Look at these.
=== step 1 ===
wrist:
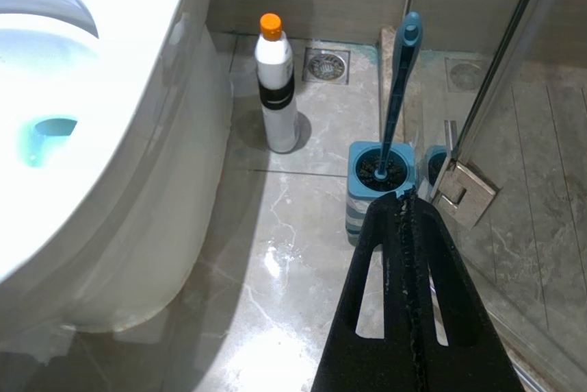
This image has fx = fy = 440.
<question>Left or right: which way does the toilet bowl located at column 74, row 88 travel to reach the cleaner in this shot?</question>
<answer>right</answer>
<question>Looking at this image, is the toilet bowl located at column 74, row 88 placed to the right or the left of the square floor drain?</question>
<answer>left</answer>
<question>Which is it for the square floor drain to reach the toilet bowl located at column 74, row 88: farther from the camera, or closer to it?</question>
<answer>closer</answer>
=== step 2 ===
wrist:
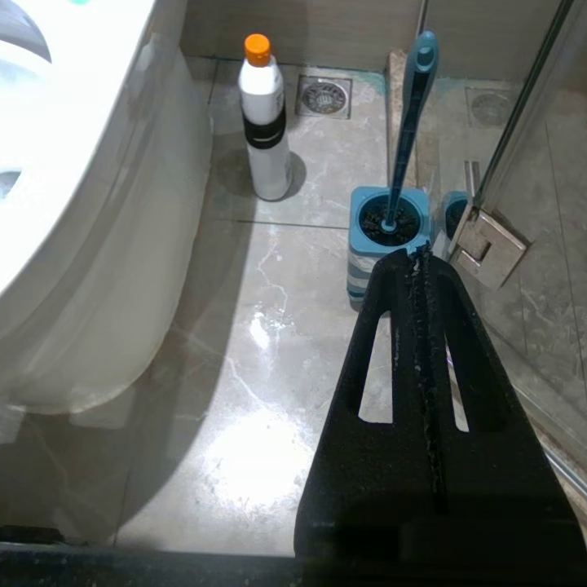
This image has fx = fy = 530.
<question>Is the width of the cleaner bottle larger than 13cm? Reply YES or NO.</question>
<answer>NO</answer>
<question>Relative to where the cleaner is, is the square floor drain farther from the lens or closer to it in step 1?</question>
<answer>farther</answer>
